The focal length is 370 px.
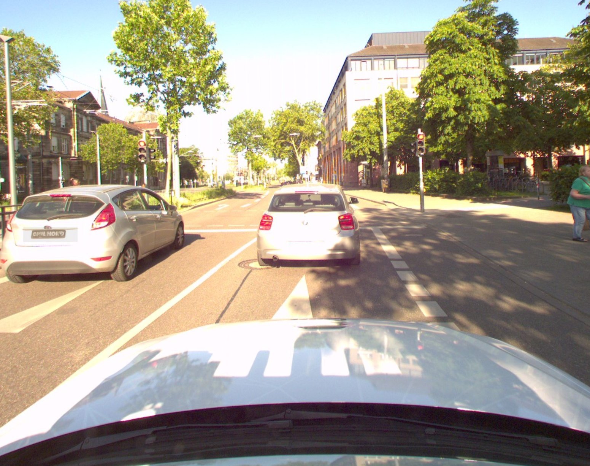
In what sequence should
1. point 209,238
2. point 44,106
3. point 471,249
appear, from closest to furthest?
point 471,249 < point 209,238 < point 44,106

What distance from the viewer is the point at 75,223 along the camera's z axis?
17.2 feet

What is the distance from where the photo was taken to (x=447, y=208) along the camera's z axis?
51.8 feet

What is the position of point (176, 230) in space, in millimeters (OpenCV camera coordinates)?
(-2495, -81, 8002)

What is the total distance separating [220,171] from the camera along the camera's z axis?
39145 mm

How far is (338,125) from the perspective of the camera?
68348 mm

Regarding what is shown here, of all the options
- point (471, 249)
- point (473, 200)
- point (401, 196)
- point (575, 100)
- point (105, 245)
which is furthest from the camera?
point (401, 196)

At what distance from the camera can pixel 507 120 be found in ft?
63.3

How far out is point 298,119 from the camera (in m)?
76.9

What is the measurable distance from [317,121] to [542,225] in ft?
220

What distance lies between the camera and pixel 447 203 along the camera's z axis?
59.6 feet

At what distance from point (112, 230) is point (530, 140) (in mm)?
32926

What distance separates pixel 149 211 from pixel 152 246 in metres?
0.66

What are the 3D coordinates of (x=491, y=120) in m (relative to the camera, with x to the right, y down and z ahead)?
(10.47, -5.90, 18.55)

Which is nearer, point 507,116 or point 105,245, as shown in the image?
point 105,245

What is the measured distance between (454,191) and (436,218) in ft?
36.3

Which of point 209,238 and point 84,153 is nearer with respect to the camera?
point 209,238

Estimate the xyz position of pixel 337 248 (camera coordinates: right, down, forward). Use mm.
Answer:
(671, 223, 5887)

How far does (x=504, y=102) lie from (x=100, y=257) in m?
21.5

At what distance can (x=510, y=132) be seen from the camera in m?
20.1

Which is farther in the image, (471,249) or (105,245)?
(471,249)

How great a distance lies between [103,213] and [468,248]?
6.77 m

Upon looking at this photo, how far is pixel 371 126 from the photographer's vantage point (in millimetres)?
34403
